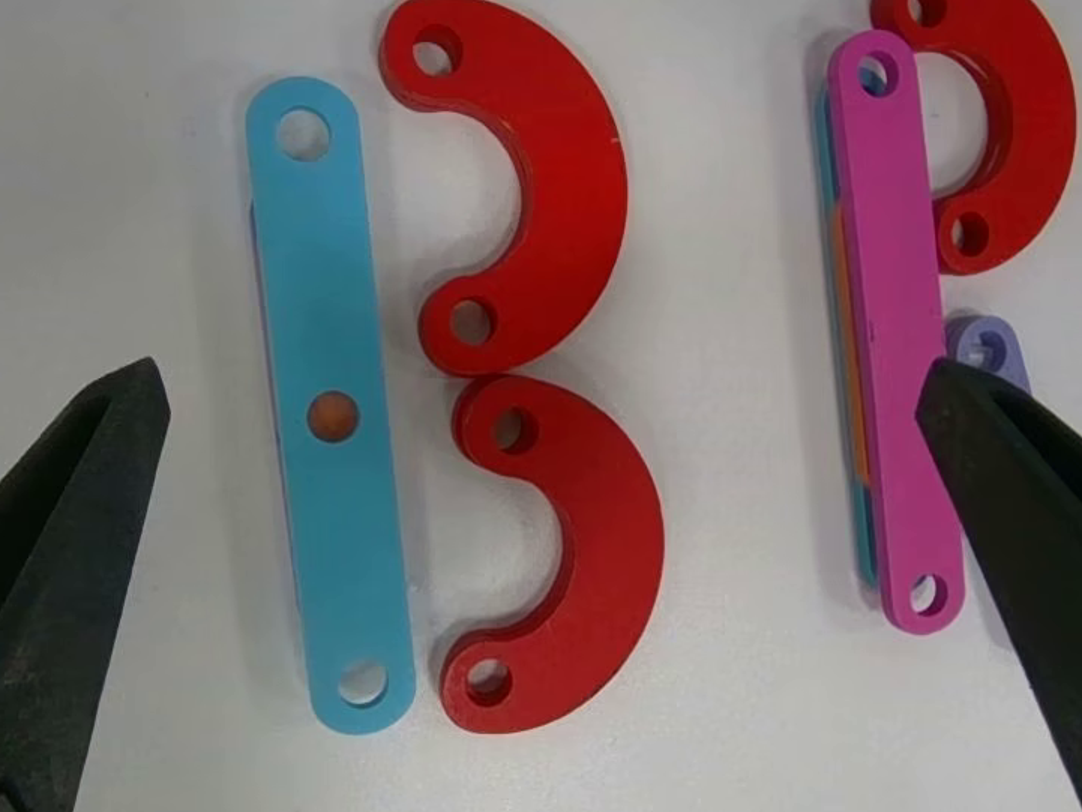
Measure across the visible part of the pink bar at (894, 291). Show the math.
Actual size ≈ 13.0 cm
Edges: (868, 32), (930, 633)
Apparent size = √((930 − 868)² + (633 − 32)²) = 604 px
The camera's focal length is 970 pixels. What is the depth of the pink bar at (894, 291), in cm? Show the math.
Depth = focal length × actual size ÷ apparent size = 970 × 13.0 ÷ 604 = 20.9 cm
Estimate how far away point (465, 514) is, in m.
0.196
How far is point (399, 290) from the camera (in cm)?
19.0
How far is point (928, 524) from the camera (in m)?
0.212
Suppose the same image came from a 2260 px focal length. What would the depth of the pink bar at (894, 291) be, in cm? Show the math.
Depth = focal length × actual size ÷ apparent size = 2260 × 13.0 ÷ 604 = 48.6 cm
